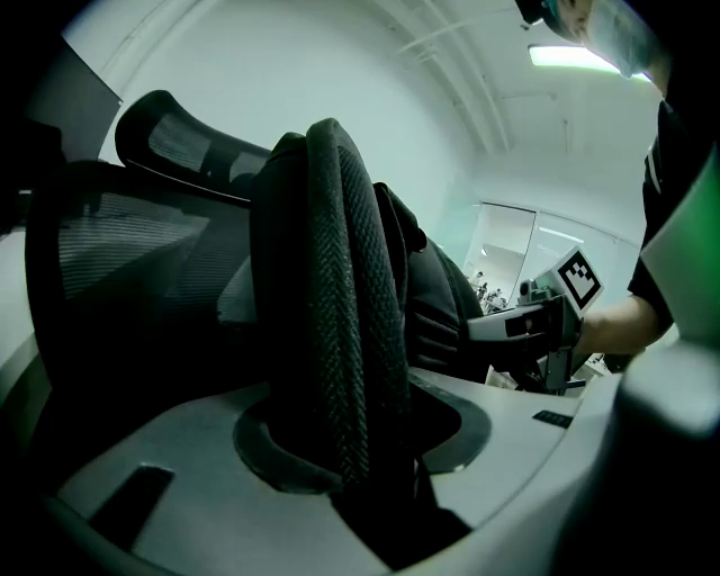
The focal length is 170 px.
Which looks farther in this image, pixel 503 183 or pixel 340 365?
pixel 503 183

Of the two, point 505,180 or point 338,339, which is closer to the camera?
point 338,339

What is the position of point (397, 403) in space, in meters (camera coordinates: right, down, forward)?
(0.015, 0.047, 0.061)

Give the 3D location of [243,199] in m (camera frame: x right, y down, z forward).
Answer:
(-0.209, -0.157, 0.248)

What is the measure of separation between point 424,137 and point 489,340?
8.174 feet

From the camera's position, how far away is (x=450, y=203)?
7.549 feet

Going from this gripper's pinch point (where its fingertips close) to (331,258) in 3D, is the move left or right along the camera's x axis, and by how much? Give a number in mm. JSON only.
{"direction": "left", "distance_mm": 19}

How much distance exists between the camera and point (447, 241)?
2525 mm

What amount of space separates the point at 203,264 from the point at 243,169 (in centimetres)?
19.9

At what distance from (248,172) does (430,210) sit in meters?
2.323

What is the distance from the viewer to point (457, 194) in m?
2.337

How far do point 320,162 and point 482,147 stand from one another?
4348 millimetres

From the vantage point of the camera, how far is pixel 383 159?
1.406 meters

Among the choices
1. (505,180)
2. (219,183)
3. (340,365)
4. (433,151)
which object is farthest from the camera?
(505,180)

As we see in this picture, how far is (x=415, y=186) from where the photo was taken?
178.7 centimetres

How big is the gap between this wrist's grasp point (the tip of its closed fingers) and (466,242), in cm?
345.4

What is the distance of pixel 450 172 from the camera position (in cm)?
210.8

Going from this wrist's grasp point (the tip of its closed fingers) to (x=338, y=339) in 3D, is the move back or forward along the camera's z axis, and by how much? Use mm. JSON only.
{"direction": "back", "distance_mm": 52}

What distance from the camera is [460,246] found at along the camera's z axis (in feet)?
9.095

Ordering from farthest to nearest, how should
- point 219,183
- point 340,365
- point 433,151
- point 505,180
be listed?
point 505,180
point 433,151
point 219,183
point 340,365

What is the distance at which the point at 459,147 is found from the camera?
2.078 m

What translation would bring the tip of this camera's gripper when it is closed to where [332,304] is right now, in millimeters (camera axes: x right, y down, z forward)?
(-18, -47, -50)

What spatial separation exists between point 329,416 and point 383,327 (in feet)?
0.129

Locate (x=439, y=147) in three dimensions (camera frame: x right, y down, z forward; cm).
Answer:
(107.1, -191.4, 181.1)

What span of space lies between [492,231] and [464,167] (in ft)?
4.059

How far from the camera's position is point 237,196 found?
238 mm
